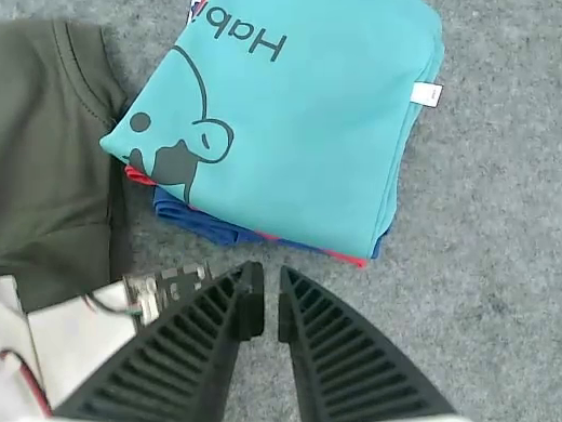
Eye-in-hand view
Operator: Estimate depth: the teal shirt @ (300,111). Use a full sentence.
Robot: In camera coordinates, the teal shirt @ (300,111) has a depth of 10.0 inches.
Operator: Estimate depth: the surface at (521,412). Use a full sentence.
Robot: In camera coordinates, the surface at (521,412) has a depth of 13.2 inches.
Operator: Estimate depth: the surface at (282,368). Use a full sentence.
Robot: In camera coordinates, the surface at (282,368) has a depth of 11.8 inches.
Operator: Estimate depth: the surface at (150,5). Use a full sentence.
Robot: In camera coordinates, the surface at (150,5) has a depth of 12.0 inches.
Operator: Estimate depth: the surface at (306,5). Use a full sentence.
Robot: In camera coordinates, the surface at (306,5) has a depth of 10.7 inches.
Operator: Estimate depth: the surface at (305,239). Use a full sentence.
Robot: In camera coordinates, the surface at (305,239) has a depth of 9.9 inches.
